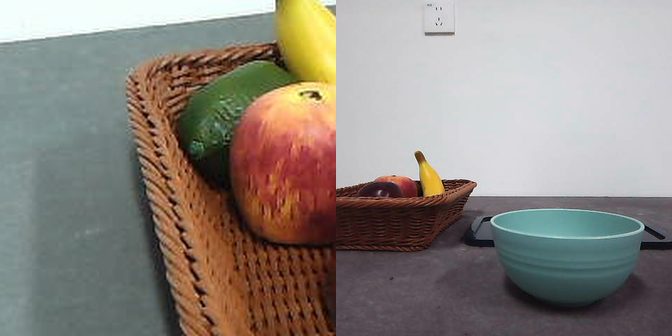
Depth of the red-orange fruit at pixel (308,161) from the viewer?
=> 13.2 inches
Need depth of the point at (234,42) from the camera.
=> 26.9 inches
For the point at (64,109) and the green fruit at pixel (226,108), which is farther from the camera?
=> the point at (64,109)
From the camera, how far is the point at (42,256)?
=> 15.4 inches
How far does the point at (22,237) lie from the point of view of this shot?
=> 16.1 inches
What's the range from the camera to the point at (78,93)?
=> 23.5 inches
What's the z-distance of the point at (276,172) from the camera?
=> 13.4 inches
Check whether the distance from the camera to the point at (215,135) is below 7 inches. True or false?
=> false
